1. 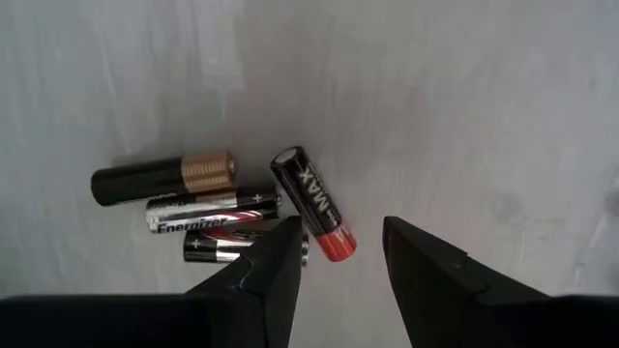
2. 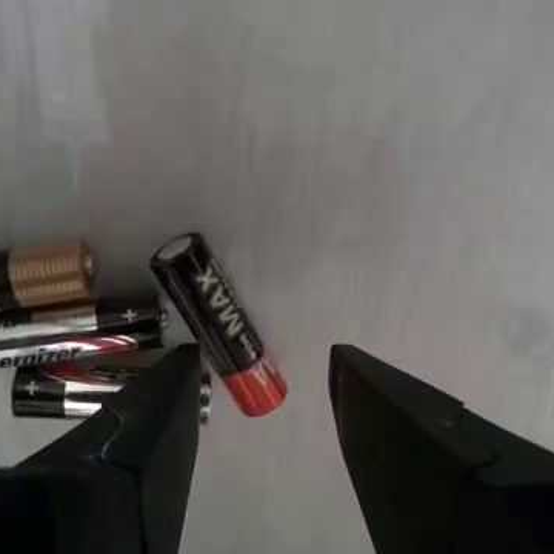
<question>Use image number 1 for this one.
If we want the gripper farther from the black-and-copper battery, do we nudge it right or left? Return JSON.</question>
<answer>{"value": "right"}</answer>
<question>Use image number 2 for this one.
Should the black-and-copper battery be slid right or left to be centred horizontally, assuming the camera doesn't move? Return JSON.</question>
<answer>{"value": "right"}</answer>
